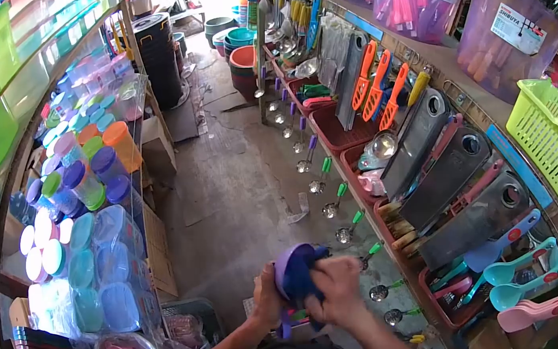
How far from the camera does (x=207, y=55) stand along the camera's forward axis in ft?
8.789

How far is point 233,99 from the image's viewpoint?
2.125 meters

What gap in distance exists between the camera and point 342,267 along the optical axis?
348 mm

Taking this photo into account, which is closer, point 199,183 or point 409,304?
point 409,304

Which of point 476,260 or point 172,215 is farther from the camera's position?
point 172,215

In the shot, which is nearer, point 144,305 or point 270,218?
point 144,305

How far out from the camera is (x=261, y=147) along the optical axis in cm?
189.3

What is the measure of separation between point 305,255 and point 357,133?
2.608 ft

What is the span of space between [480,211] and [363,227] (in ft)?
3.726

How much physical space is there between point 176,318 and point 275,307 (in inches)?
38.39

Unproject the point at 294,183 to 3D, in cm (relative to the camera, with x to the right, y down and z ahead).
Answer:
(10.9, 6.4, 168.7)

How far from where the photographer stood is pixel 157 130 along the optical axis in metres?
1.509

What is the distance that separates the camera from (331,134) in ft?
3.331

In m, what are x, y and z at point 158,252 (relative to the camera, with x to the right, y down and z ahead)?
(-0.686, 0.433, 1.213)

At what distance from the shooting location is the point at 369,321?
0.325 meters

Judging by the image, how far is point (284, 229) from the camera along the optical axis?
1.478 meters

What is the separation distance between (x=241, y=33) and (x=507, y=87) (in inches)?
98.27

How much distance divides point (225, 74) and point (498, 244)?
261.9 cm

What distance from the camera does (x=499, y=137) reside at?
0.918 ft

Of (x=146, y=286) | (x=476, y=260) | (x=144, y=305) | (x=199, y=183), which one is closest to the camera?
(x=476, y=260)

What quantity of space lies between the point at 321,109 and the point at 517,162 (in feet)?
2.721

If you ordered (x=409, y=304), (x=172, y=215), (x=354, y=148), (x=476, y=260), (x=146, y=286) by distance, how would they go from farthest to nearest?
(x=172, y=215), (x=409, y=304), (x=354, y=148), (x=146, y=286), (x=476, y=260)

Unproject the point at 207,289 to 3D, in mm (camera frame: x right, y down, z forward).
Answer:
(-421, 652, 1256)
